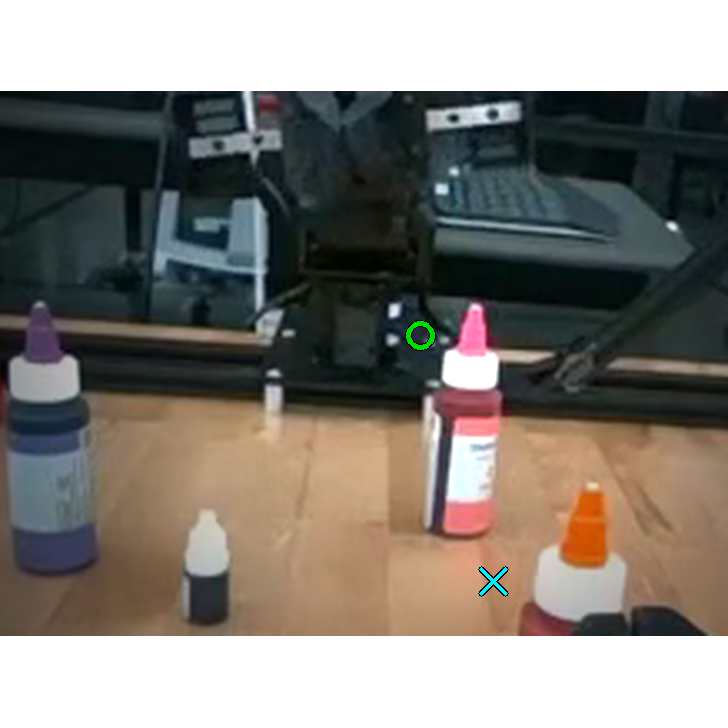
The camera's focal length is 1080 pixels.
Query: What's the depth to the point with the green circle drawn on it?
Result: 760 millimetres
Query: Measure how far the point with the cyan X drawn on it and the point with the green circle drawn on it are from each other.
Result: 272 millimetres
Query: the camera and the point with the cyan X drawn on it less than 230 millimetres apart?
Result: nope
